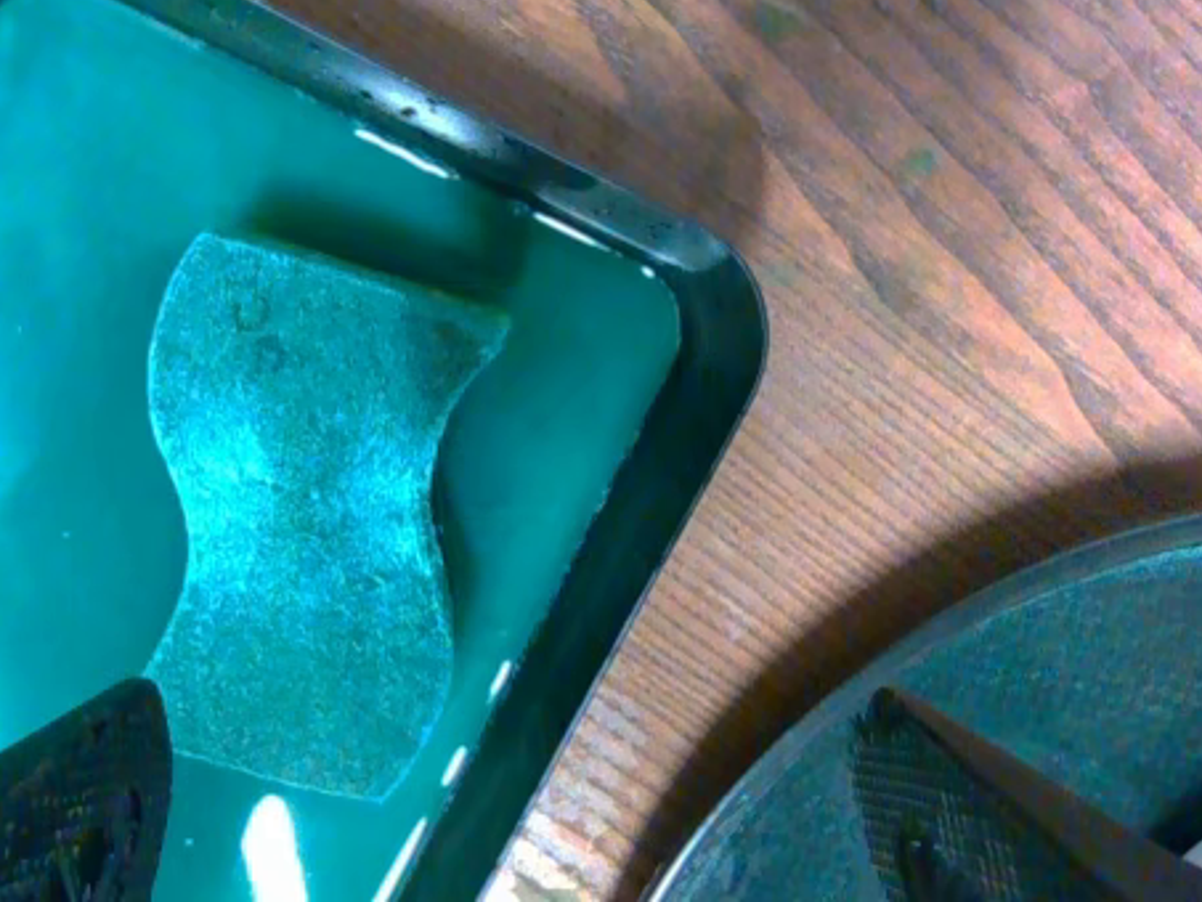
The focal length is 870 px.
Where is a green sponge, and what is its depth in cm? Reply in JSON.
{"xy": [314, 362], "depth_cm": 17.6}
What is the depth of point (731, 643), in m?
0.223
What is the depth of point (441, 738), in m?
0.219
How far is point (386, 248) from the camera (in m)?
0.199
